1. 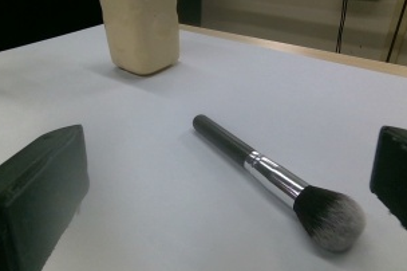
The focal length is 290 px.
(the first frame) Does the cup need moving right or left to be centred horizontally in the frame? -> Right
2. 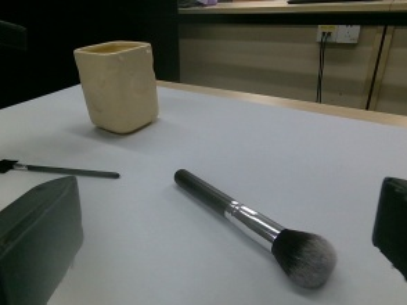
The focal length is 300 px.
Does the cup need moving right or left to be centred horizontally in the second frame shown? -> Right
